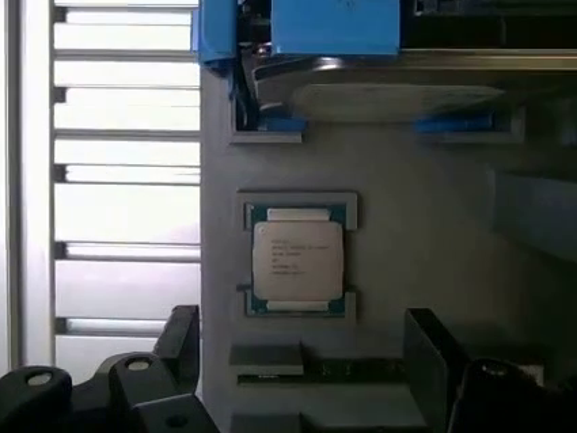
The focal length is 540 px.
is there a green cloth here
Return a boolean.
False
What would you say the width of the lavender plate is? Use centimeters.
I can't tell, because I don't see any lavender plate.
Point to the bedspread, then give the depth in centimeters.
I don't see the bedspread anywhere in the frame.
Locate the cpu with one point.
(299, 259)
